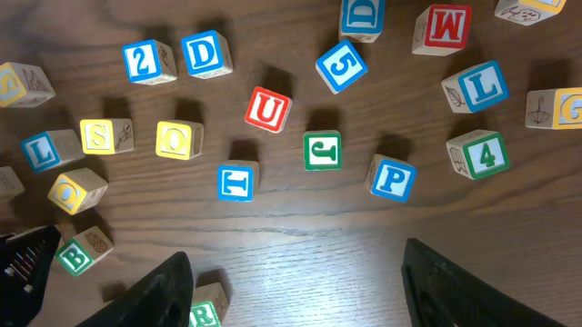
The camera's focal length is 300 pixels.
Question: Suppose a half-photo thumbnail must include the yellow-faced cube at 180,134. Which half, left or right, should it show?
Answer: Left.

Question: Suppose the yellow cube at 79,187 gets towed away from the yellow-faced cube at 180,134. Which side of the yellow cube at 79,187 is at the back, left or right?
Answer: Right.

